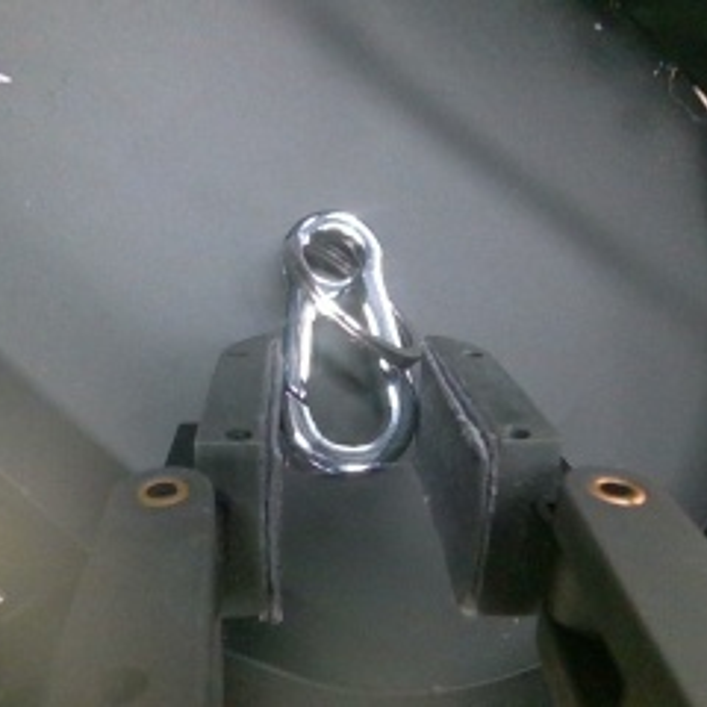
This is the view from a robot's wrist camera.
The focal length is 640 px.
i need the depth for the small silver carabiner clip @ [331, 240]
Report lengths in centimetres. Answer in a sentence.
Looking through the camera, the small silver carabiner clip @ [331, 240] is about 12 centimetres away.

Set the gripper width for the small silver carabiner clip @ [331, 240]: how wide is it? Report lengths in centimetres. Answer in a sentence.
The span of the small silver carabiner clip @ [331, 240] from edge to edge is 2 centimetres.

